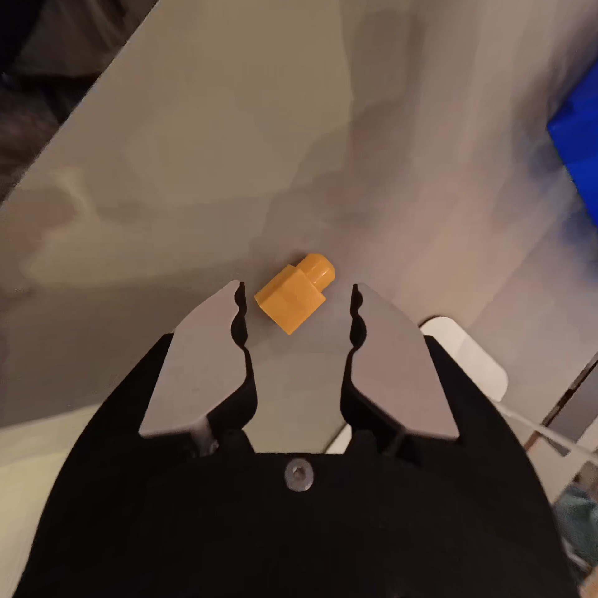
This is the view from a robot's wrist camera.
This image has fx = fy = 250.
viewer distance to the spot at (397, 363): 8.0 cm.
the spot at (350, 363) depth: 8.2 cm.
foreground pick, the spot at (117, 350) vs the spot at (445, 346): The spot at (117, 350).
